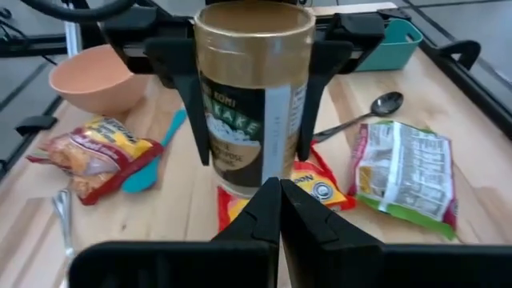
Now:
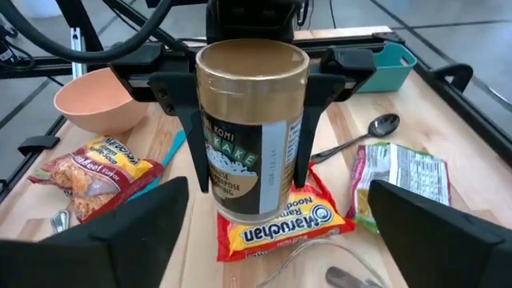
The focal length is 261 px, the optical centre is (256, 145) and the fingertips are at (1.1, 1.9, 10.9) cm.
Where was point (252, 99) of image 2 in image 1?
[255, 60]
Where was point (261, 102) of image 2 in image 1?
[264, 63]
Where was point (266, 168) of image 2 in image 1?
[270, 137]
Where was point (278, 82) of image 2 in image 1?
[282, 40]
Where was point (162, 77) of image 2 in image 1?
[159, 43]
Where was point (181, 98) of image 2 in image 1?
[179, 67]
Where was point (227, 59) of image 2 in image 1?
[228, 17]
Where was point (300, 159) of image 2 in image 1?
[304, 130]
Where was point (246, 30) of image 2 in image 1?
out of view
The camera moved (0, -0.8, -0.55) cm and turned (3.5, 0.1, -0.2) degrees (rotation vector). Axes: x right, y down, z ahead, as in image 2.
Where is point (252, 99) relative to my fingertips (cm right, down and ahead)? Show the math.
Same point in image 1: (255, 60)
Lens distortion: small
Without the rotation = (255, 60) rotated by (-3.5, -0.1, 0.2) degrees = (255, 77)
Shift in y = 77 - 99 = -22 px
Pixels from centre = 77 - 145 = -68 px
Depth = (focal length × move down - pixels from centre × move ahead) / shift = (261 × (-0.8) - (-68) × (-0.55)) / (-22) = (-208.8 - 37.4) / (-22) = -246.2 / (-22) = 11.2 cm
Right of the camera = (x - centre x) × depth / focal length = (252 - 256) × 11.2 / 261 = -0.2 cm
Down from the camera = (y - centre y) × depth / focal length = (99 - 145) × 11.2 / 261 = -2.0 cm
Offset = (right, down, depth) - fingertips = (-0.2, -2.0, 11.2) - (1.1, 1.9, 10.9) = (-1.3, -3.9, 0.3) cm
Would the fingertips close on that exact spot? no
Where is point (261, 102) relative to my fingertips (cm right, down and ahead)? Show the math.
Same point in image 1: (264, 63)
Lens distortion: small
Without the rotation = (264, 63) rotated by (-3.5, -0.1, 0.2) degrees = (264, 80)
Shift in y = 80 - 102 = -22 px
Pixels from centre = 80 - 145 = -65 px
Depth = (focal length × move down - pixels from centre × move ahead) / shift = (261 × (-0.8) - (-65) × (-0.55)) / (-22) = (-208.8 - 35.75) / (-22) = -244.55 / (-22) = 11.1 cm
Right of the camera = (x - centre x) × depth / focal length = (261 - 256) × 11.1 / 261 = 0.2 cm
Down from the camera = (y - centre y) × depth / focal length = (102 - 145) × 11.1 / 261 = -1.8 cm
Offset = (right, down, depth) - fingertips = (0.2, -1.8, 11.1) - (1.1, 1.9, 10.9) = (-0.9, -3.7, 0.2) cm
Would the fingertips close on that exact spot? no
